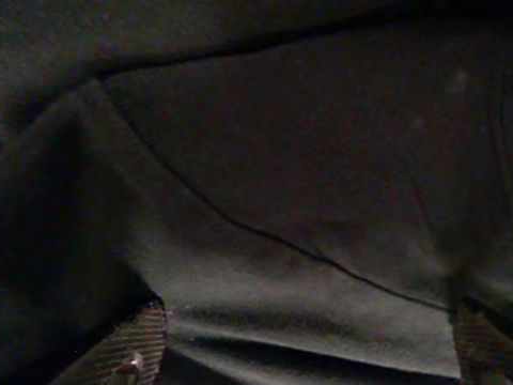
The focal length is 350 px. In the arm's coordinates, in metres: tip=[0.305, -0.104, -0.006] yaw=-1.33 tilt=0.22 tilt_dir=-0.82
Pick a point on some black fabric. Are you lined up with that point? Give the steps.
Black fabric: pixel (310, 170)
Spot straight below the gripper: (294, 303)
Error right in the picture ≈ 0.003 m
Error up in the picture ≈ 0.039 m
Picture right, in the arm's axes = (cos(yaw), sin(yaw)) = (cos(-1.33), sin(-1.33)) = (0.238, -0.971)
Picture up, in the arm's axes = (-sin(yaw), cos(yaw)) = (0.971, 0.238)
Move = error right · picture right + error up · picture up = 0.003 · (0.238, -0.971) + 0.039 · (0.971, 0.238) = (0.039, 0.006) m
New position = tip + move = (0.305, -0.104) + (0.039, 0.006) = (0.344, -0.098) m
Distance to move = √(0.039² + 0.006²) = 0.039 m
Lined up (within 0.02 m)? 0.039 ≥ 0.02, so no
